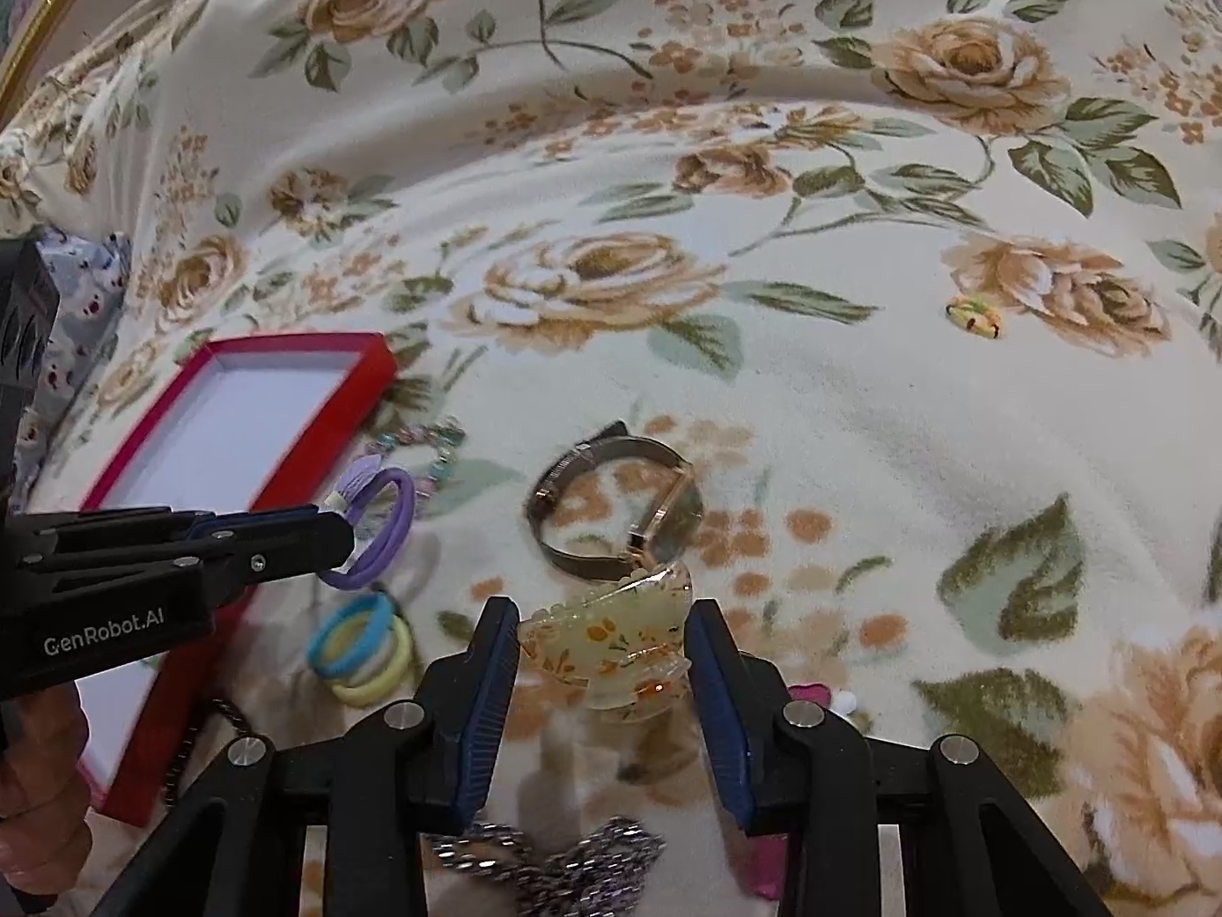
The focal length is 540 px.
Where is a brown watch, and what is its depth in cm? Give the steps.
Pixel: (672, 518)
Opposite edges: (542, 550), (690, 464)
Size in the image = sqrt((690 - 542)^2 + (550 - 464)^2) = 171 px
Real size ≈ 5.9 cm
Distance from the camera = focal length * real size / size in the image = 540 * 5.9 / 171 = 18.6 cm
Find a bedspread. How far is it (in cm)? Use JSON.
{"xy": [676, 151], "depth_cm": 36.4}
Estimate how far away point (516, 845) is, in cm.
12.2
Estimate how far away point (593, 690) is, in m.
0.131
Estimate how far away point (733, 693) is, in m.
0.083
